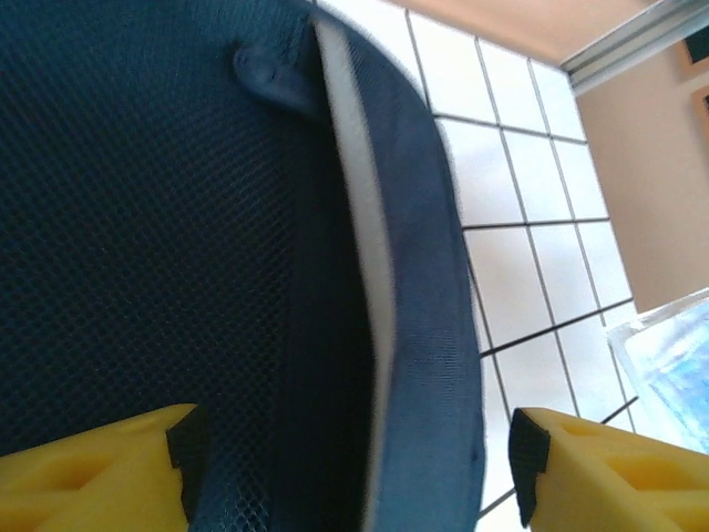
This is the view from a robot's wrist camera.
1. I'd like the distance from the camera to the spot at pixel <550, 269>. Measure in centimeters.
That's 42.4 centimeters.
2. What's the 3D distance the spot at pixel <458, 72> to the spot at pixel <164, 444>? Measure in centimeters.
My estimate is 41.5 centimeters.
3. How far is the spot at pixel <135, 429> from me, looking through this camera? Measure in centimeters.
7.8 centimeters from the camera.
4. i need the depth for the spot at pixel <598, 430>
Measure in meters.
0.078 meters, roughly.
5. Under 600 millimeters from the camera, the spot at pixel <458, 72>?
Yes.
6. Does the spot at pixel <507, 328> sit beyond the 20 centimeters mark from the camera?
Yes.
